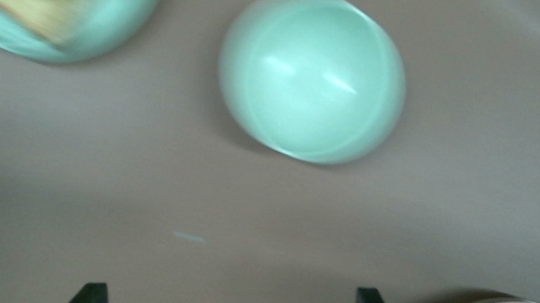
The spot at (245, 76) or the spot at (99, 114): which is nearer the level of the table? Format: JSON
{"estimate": "spot at (99, 114)"}
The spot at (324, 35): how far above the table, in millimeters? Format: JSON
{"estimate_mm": 21}
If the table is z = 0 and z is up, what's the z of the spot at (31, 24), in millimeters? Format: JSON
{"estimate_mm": 21}
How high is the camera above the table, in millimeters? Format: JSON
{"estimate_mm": 391}
